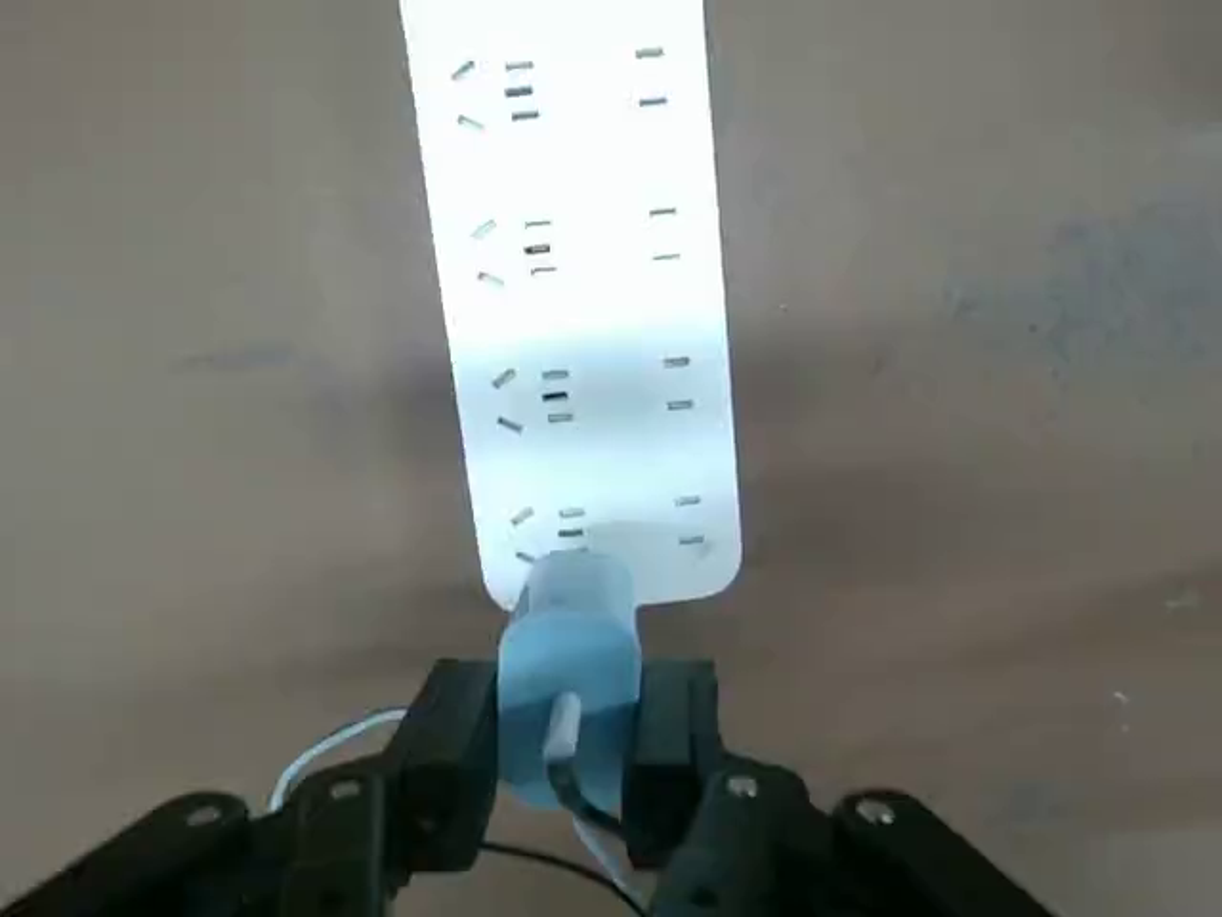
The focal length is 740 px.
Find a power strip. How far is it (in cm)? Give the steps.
Position in the image: (571, 287)
Opposite edges: (443, 309), (721, 287)
Size in pixels = sqrt((721 - 443)**2 + (309 - 287)**2) = 279 px
True size ~ 7.9 cm
Depth = focal length * true size / size in pixels = 740 * 7.9 / 279 = 21.0 cm
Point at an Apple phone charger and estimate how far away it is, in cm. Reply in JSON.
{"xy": [566, 661], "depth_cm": 13.2}
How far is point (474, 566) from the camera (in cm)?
24.9
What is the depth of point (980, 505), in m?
0.251
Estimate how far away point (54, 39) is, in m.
0.210
